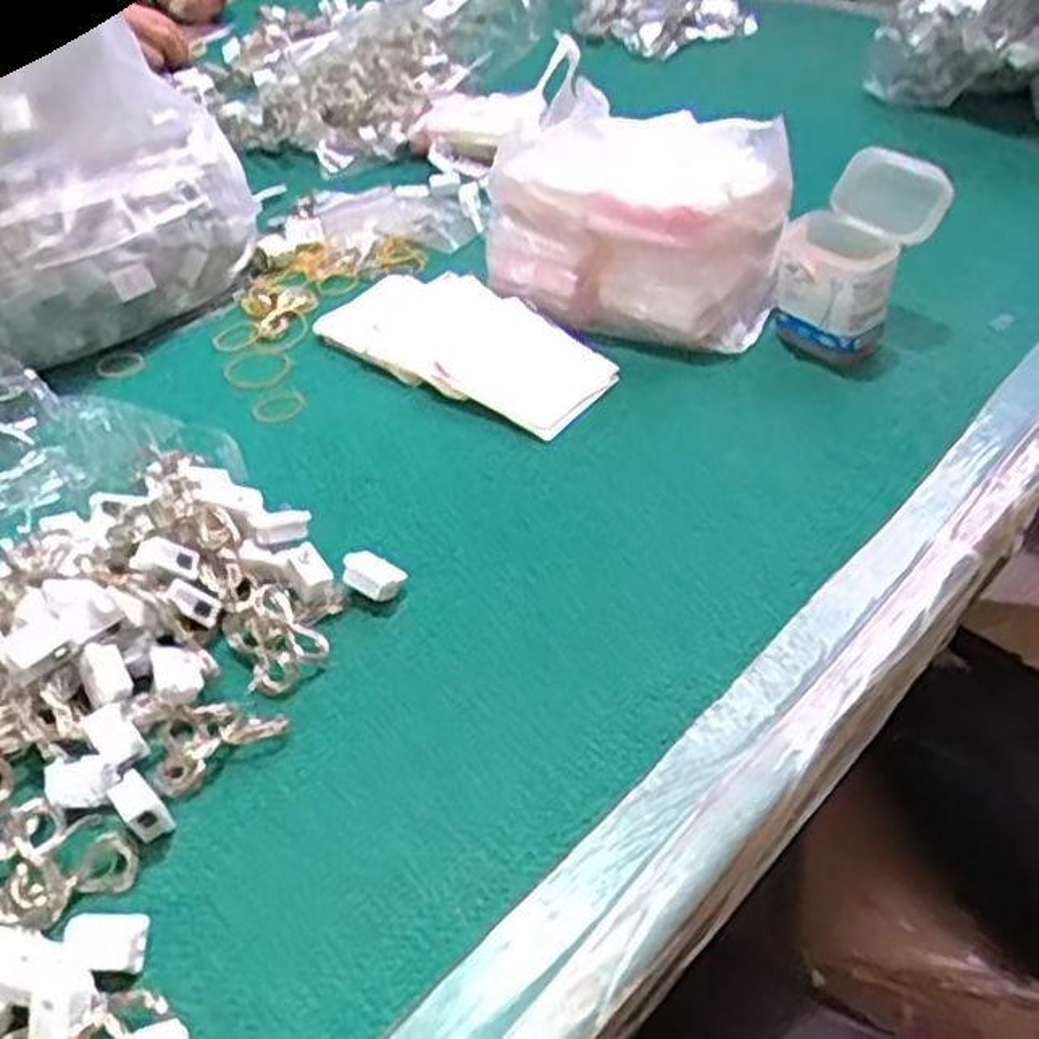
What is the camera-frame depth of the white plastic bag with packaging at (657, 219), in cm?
63.5
